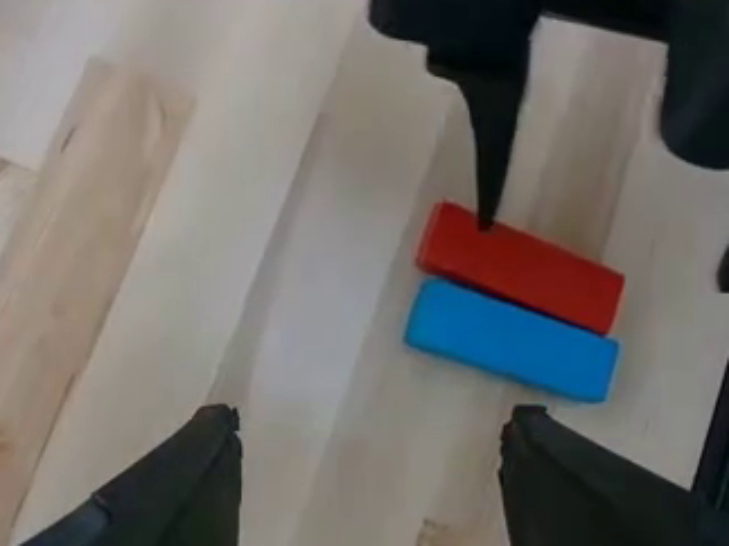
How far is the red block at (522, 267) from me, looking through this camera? Approx. 0.276 m
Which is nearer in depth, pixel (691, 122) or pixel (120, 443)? Pixel (691, 122)
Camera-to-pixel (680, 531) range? Approx. 0.069 m
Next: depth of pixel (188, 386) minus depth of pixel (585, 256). Approx. -0.039 m
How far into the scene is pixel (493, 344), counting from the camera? Approx. 0.267 m
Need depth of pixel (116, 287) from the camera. Approx. 0.257 m
